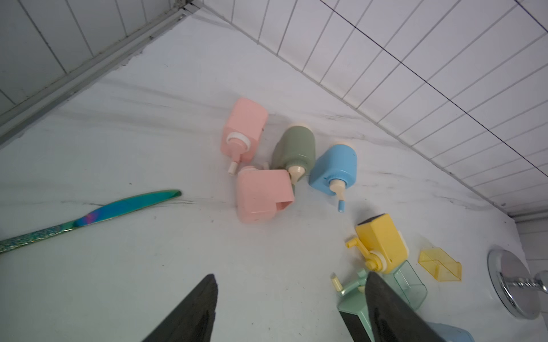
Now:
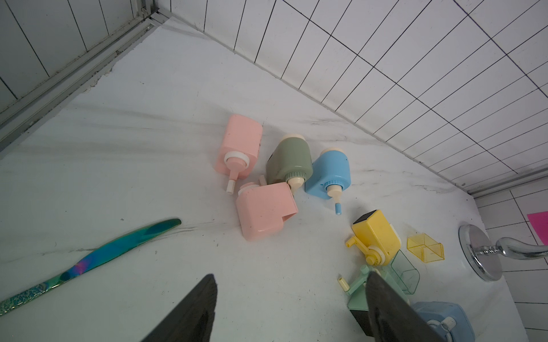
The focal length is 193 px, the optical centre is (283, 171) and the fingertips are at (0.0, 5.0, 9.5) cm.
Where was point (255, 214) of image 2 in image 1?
[248, 195]
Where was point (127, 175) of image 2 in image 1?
[140, 145]
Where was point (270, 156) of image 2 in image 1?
[276, 144]
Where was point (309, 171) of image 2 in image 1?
[311, 161]
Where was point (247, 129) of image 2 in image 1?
[252, 113]
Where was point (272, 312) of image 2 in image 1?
[256, 295]
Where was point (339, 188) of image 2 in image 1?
[342, 184]
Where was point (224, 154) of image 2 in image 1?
[227, 135]
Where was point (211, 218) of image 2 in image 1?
[210, 195]
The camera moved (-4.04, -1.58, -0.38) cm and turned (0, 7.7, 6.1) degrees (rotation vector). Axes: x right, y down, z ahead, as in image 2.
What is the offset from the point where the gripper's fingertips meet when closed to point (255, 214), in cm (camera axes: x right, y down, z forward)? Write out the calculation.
Same point in image 1: (248, 195)
Lens distortion: small
With the camera's turn undone = (248, 195) rotated by (0, -7.7, -6.1) degrees = (223, 201)
Parallax in x = 223 - 255 = -32 px
Pixels from centre = 223 - 283 = -60 px
Depth = (focal length · move right - pixels from centre · move ahead) / parallax = (193 · (-4.04) - (-60) · (-0.38)) / (-32) = (-779.72 - 22.8) / (-32) = -802.52 / (-32) = 25.1 cm
Right of the camera ≈ -3.7 cm
Down from the camera ≈ 5.3 cm
Offset = (right, down, depth) - fingertips = (-3.7, 5.3, 25.1) - (0.0, 5.0, 9.5) = (-3.7, 0.3, 15.6) cm
Between the fingers? no
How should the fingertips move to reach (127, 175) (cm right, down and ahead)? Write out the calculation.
Same point in image 1: (140, 145)
Lens distortion: small
With the camera's turn undone = (140, 145) rotated by (0, -7.7, -6.1) degrees = (93, 161)
Parallax in x = 93 - 127 = -34 px
Pixels from centre = 93 - 283 = -190 px
Depth = (focal length · move right - pixels from centre · move ahead) / parallax = (193 · (-4.04) - (-190) · (-0.38)) / (-34) = (-779.72 - 72.2) / (-34) = -851.92 / (-34) = 25.1 cm
Right of the camera ≈ -20.5 cm
Down from the camera ≈ 0.4 cm
Offset = (right, down, depth) - fingertips = (-20.5, 0.4, 25.1) - (0.0, 5.0, 9.5) = (-20.5, -4.6, 15.6) cm
Between the fingers? no
